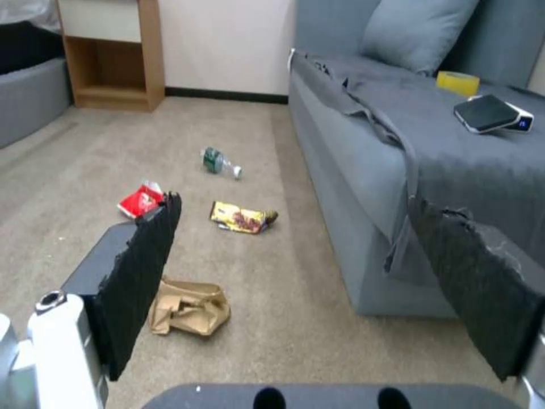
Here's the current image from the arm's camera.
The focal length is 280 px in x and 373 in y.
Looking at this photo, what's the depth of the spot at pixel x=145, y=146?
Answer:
Roughly 1201 mm.
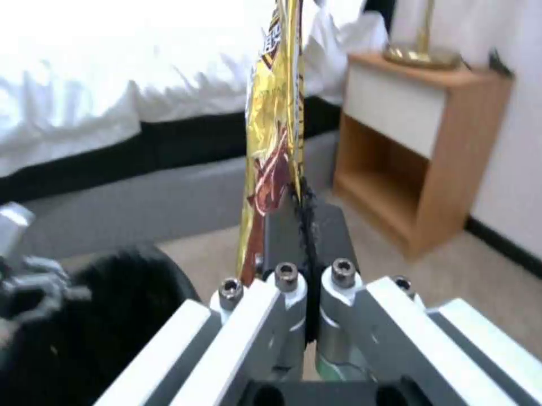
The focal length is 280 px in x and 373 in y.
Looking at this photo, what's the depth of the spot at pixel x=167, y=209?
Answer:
Roughly 908 mm.
